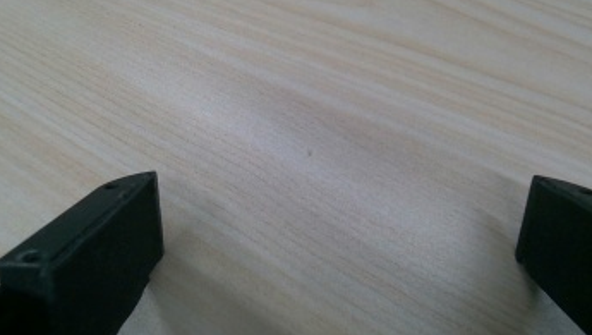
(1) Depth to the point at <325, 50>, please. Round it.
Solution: 13 centimetres
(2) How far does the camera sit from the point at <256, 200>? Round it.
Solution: 11 centimetres
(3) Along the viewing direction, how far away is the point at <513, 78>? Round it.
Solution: 12 centimetres
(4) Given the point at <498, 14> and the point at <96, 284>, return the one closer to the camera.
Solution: the point at <96, 284>
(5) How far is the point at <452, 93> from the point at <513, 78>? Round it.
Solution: 2 centimetres
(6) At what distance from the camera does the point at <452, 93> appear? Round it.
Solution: 12 centimetres
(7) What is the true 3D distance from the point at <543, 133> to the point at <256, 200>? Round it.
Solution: 9 centimetres
